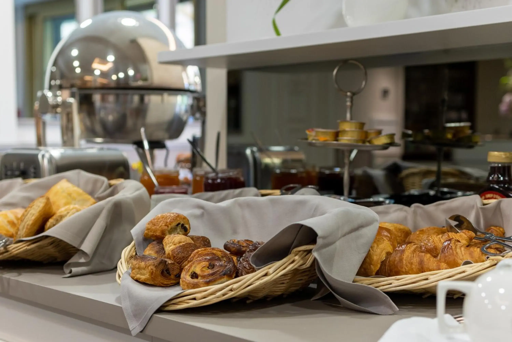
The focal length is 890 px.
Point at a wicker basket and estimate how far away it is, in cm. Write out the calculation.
Pixel: (243, 285)
Edges: (117, 282), (315, 274)
Apparent size = √((315 - 117)² + (282 - 274)²) = 198 px
Real size ≈ 32.3 cm
Depth = focal length · real size / apparent size = 890 · 32.3 / 198 = 145.2 cm
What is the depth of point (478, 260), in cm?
147.7
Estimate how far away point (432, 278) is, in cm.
143.8
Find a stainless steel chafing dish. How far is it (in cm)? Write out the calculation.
Pixel: (117, 83)
Edges: (39, 94), (198, 71)
Apparent size = √((198 - 39)² + (94 - 71)²) = 161 px
Real size ≈ 43.7 cm
Depth = focal length · real size / apparent size = 890 · 43.7 / 161 = 241.6 cm
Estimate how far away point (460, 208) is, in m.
1.676
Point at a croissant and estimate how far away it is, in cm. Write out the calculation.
Pixel: (409, 261)
Edges: (381, 264), (446, 264)
Apparent size = 446 - 381 = 65 px
Real size ≈ 10.9 cm
Depth = focal length · real size / apparent size = 890 · 10.9 / 65 = 149.2 cm
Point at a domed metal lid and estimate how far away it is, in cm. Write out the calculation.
Pixel: (120, 57)
Edges: (52, 55), (198, 69)
Apparent size = √((198 - 52)² + (69 - 55)²) = 147 px
Real size ≈ 39.9 cm
Depth = focal length · real size / apparent size = 890 · 39.9 / 147 = 241.6 cm
